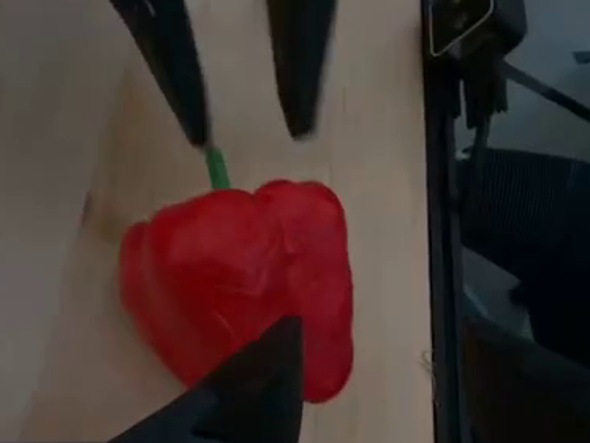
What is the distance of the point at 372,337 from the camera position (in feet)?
0.753

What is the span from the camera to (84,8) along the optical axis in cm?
22.0

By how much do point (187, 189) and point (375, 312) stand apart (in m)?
0.100

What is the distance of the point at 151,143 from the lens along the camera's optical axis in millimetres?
213

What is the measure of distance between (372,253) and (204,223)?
123 mm

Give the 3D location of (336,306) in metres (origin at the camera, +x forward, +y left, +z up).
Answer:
(0.150, -0.012, -0.025)

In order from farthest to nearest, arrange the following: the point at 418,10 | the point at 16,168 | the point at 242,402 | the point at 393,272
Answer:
the point at 418,10 → the point at 393,272 → the point at 16,168 → the point at 242,402

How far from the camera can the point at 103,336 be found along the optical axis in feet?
0.588

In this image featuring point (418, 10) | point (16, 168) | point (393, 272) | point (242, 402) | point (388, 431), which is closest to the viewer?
point (242, 402)

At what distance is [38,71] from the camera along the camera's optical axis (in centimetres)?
20.2

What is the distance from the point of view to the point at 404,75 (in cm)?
30.2

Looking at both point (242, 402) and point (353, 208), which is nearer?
point (242, 402)

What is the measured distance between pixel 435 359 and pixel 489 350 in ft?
0.545

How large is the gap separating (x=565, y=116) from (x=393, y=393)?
7.466 feet

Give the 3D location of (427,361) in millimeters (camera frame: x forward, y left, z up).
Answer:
(240, -64, -68)

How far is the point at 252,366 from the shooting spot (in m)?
0.078

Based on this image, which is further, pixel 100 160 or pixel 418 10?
pixel 418 10

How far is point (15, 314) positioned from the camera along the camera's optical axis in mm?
170

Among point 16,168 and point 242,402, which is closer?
point 242,402

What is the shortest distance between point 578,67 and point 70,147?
2.678 m

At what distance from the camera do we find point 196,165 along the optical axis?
21.9 centimetres

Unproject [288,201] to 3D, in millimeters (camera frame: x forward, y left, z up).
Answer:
(153, 1, 6)

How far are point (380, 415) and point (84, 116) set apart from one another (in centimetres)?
17.1
